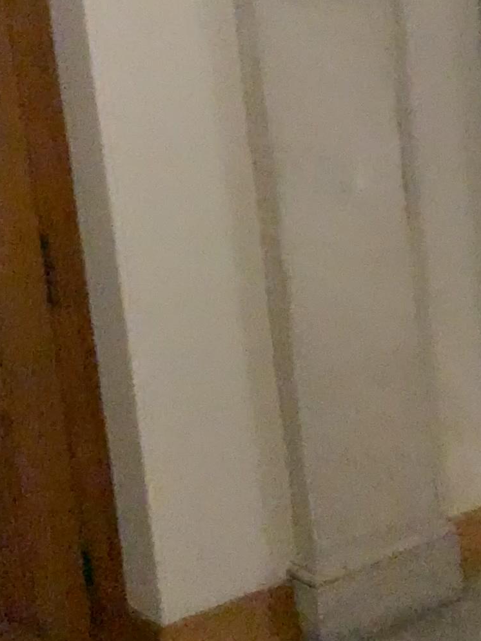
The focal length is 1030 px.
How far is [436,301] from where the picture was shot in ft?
12.0

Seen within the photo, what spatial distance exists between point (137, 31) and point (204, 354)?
0.99 m

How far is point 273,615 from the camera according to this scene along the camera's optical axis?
10.9 ft

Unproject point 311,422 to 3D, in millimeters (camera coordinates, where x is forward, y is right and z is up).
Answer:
(3256, 225, -321)

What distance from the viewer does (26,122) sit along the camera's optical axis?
3069 mm

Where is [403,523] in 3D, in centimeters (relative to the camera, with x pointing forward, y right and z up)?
(348, 55, -68)

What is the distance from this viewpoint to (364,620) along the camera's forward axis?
133 inches

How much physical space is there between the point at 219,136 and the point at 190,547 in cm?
127

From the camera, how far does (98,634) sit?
331cm

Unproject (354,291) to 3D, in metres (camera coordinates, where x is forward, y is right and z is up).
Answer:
(3.31, 0.37, 0.09)

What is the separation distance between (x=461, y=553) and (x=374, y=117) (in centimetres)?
158

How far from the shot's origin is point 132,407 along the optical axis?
3073 millimetres

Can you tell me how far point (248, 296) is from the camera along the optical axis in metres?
3.23

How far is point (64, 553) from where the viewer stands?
3256 mm

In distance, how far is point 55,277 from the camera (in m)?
3.17
